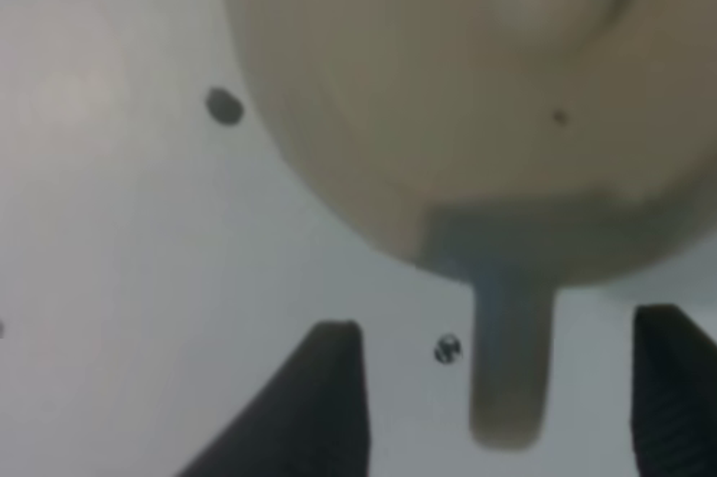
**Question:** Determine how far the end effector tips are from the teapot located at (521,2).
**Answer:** The gap is 7.7 cm.

